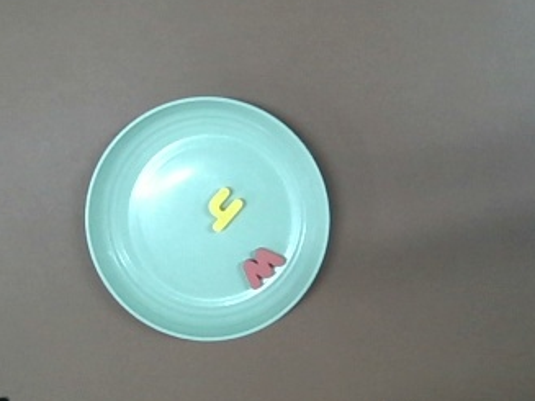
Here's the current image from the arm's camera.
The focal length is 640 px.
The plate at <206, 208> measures twenty centimetres across.
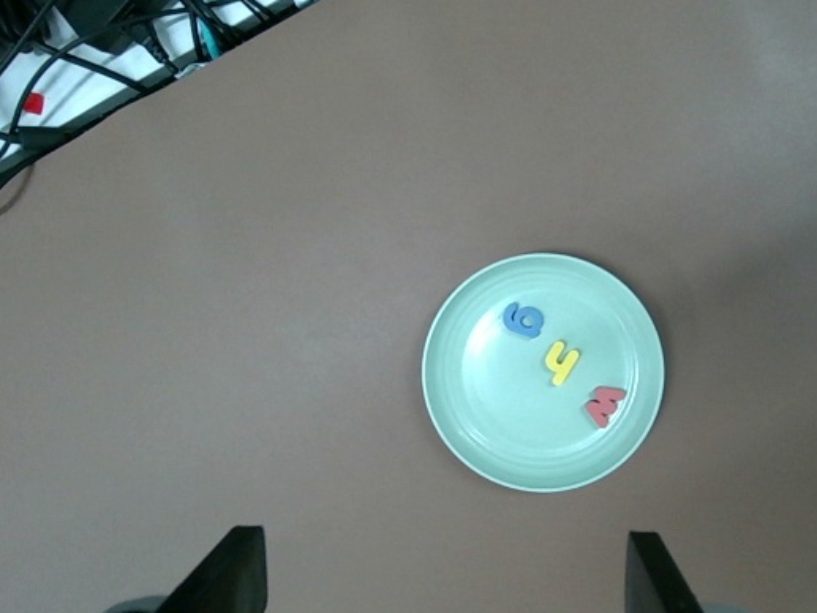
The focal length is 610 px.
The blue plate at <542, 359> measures twenty centimetres across.
